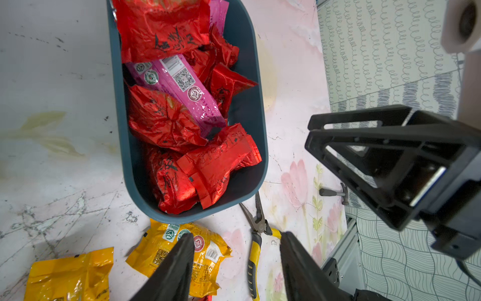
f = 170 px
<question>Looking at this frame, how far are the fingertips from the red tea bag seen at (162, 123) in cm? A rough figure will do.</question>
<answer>The distance separating the red tea bag seen at (162, 123) from the fingertips is 12 cm.</answer>
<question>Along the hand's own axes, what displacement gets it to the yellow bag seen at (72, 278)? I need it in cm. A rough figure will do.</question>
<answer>Using the gripper's own axes, the move from the fingertips to the yellow bag seen at (72, 278) is 13 cm left, 5 cm down and 1 cm forward.</answer>
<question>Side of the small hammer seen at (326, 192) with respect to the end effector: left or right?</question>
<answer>Measured against the claw, the small hammer seen at (326, 192) lies right.</answer>
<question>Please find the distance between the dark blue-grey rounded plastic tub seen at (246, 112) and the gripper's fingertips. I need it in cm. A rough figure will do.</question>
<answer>Measured at the fingertips, my distance to the dark blue-grey rounded plastic tub seen at (246, 112) is 18 cm.</answer>
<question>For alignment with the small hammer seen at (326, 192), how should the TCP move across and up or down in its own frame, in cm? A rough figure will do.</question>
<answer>The alignment correction needed for the small hammer seen at (326, 192) in the gripper's own frame is 24 cm right and 22 cm down.</answer>
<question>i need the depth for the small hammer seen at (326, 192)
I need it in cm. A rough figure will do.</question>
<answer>The distance from the camera to the small hammer seen at (326, 192) is 45 cm.</answer>
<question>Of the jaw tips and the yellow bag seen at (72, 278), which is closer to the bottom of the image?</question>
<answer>The yellow bag seen at (72, 278) is nearer the bottom of the image than the jaw tips.</answer>
